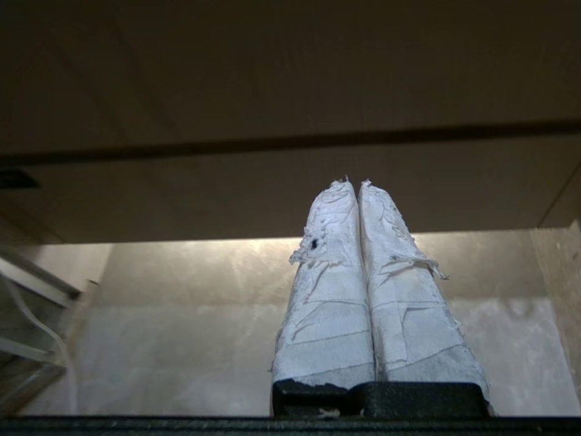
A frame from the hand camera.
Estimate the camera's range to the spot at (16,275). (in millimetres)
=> 882 millimetres.
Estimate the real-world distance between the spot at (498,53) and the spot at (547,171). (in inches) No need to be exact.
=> 10 inches.
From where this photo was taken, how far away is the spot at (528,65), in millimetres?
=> 427 millimetres.
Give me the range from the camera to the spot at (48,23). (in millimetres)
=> 440 millimetres.
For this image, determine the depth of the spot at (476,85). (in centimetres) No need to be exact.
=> 46 centimetres.
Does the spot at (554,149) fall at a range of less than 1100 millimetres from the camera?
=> Yes.
